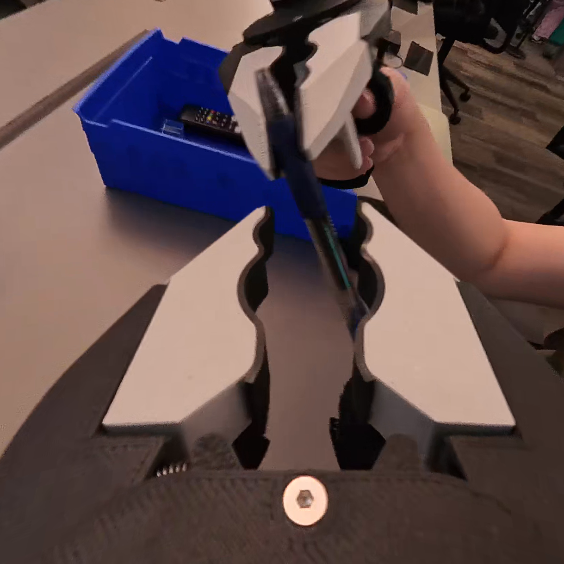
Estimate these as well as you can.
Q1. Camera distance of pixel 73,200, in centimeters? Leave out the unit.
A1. 41.6

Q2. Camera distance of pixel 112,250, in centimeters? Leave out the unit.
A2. 39.3

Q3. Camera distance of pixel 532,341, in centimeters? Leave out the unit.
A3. 57.8

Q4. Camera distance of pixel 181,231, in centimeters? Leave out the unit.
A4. 42.4

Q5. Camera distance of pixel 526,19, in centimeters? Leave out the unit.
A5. 364.4

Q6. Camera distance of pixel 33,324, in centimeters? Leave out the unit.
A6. 34.0

